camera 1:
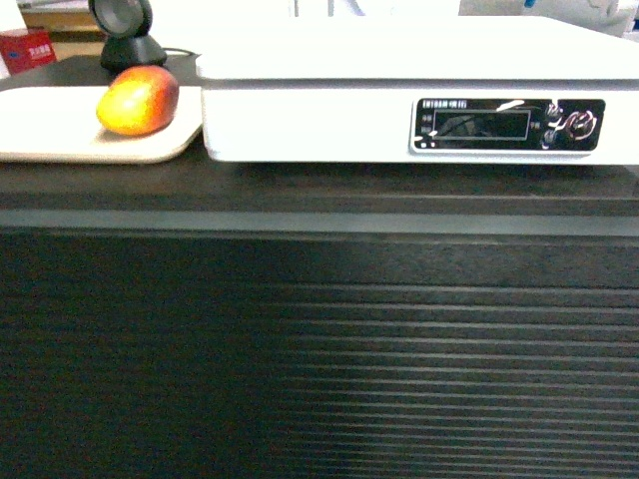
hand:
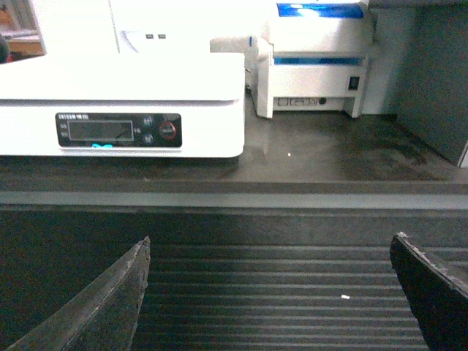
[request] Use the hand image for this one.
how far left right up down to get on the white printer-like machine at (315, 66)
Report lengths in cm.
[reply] right by 10.0 / up by 0.0
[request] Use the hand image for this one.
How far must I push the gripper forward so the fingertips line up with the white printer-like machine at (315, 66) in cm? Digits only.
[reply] 39.5
